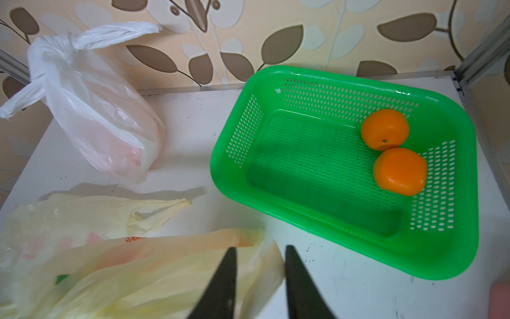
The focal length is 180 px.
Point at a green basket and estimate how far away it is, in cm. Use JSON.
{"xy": [344, 83], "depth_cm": 33.3}
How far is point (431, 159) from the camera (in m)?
0.31
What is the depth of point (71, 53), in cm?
31.2
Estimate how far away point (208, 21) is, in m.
0.38
